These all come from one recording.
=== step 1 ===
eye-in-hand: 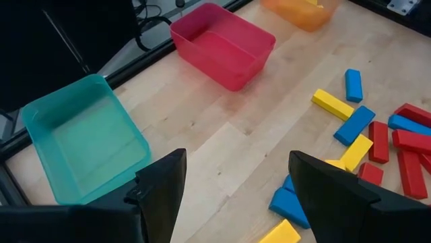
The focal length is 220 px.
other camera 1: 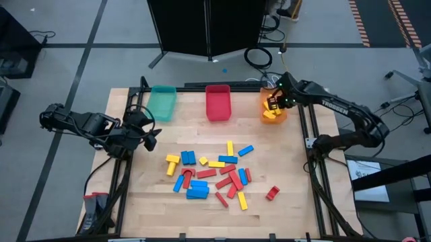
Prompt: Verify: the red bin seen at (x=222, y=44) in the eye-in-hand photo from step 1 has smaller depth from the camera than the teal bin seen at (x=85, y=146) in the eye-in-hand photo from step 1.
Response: no

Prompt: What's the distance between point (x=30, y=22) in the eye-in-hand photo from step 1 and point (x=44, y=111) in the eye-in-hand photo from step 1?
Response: approx. 106.8 centimetres

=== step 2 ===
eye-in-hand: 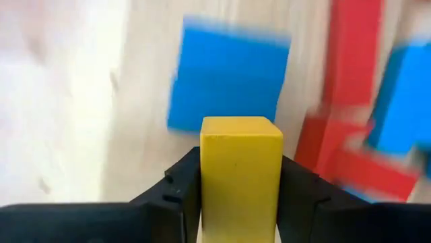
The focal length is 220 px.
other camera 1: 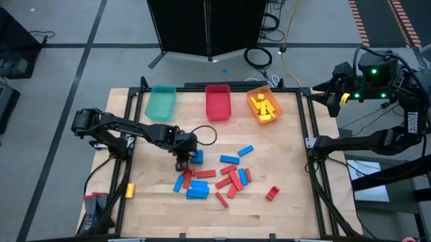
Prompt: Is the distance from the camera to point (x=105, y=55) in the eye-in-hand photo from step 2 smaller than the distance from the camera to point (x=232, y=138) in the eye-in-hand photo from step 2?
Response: no

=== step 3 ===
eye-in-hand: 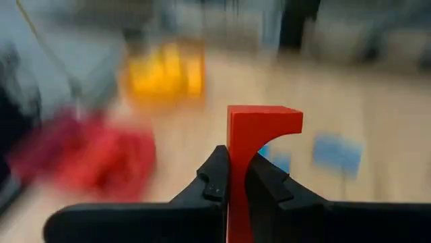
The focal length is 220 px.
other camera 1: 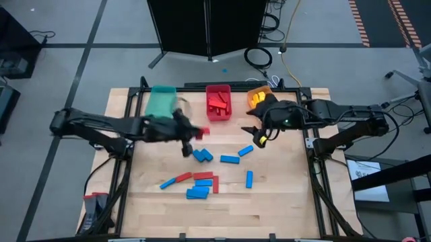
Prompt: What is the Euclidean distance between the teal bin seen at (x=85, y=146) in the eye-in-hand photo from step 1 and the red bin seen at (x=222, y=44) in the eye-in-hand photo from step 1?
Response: approx. 34.8 centimetres

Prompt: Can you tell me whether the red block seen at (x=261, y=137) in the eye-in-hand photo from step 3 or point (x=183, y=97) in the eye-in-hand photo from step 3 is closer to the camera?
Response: the red block seen at (x=261, y=137) in the eye-in-hand photo from step 3

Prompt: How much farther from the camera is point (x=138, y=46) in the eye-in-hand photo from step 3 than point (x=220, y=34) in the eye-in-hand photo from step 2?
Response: 48.6 centimetres

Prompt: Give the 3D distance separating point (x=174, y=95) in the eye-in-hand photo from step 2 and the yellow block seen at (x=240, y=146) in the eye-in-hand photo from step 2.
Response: approx. 6.1 centimetres

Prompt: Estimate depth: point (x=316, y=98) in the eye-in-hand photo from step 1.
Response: approx. 42.0 centimetres

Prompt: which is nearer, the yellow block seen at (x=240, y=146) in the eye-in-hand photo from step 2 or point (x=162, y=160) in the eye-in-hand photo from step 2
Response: the yellow block seen at (x=240, y=146) in the eye-in-hand photo from step 2

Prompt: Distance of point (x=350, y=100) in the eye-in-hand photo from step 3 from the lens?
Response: approx. 49.4 centimetres

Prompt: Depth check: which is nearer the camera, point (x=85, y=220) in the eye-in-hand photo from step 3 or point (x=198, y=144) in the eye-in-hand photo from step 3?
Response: point (x=85, y=220) in the eye-in-hand photo from step 3

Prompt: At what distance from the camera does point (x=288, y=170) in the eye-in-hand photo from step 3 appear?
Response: approx. 38.1 centimetres

